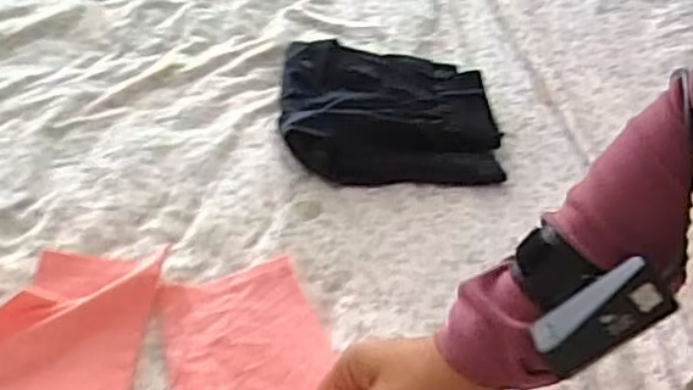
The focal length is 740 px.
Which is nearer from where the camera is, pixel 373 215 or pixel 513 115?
pixel 373 215

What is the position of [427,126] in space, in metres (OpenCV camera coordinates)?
(0.087, -0.074, 0.792)

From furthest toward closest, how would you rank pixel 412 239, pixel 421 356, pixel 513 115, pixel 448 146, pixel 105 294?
pixel 513 115 > pixel 448 146 > pixel 412 239 > pixel 105 294 > pixel 421 356

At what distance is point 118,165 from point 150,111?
0.330 feet

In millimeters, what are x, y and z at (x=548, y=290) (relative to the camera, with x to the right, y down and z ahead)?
(111, 53, 405)

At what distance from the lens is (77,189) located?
2.283ft

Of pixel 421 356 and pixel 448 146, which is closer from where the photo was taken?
pixel 421 356

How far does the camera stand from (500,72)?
936mm

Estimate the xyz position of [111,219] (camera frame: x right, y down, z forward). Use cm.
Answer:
(-21.4, 2.3, 67.1)

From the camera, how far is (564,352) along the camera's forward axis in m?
0.367

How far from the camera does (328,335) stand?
1.960ft

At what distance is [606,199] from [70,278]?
0.425 meters

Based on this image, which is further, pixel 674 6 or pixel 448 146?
pixel 674 6

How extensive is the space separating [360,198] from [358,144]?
0.195 feet

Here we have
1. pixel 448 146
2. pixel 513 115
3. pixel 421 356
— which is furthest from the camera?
pixel 513 115

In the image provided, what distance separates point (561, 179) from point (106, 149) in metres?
0.469

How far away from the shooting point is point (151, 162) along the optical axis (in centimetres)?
74.3

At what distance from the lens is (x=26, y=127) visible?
0.758 metres

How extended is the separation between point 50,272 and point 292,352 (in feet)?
0.683

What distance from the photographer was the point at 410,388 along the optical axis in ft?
1.395

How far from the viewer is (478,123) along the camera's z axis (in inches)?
32.41

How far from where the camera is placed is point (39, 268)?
0.595m

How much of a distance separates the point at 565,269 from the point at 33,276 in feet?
1.370
